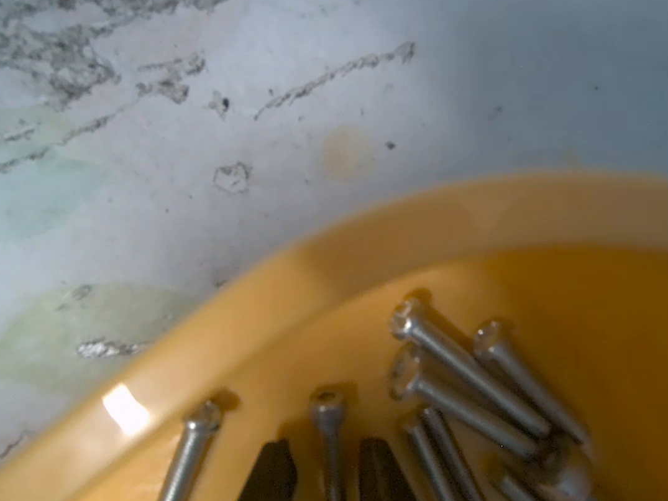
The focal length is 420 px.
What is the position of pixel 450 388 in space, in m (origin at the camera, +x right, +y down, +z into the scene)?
(0.026, 0.029, 0.098)

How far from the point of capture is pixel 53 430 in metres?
0.097

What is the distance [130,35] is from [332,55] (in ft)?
0.154

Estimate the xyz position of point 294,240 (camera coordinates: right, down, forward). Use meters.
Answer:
(-0.009, -0.002, 0.098)

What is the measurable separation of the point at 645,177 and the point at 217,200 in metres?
0.103

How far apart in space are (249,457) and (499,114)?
95 mm

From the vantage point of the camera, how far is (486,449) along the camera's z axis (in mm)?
102

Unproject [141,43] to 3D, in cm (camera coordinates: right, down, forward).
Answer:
(-4.4, -4.5, 9.2)

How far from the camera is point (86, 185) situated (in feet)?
0.307

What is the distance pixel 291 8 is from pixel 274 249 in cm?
5.3

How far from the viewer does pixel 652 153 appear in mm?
104

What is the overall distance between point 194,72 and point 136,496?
0.302ft

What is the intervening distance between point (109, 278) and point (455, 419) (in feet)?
0.281

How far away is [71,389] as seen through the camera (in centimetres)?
9.7

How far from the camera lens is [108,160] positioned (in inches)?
3.68

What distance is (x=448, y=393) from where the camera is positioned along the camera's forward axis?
0.320ft

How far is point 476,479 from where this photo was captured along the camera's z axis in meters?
0.102

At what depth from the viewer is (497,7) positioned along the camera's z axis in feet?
0.320
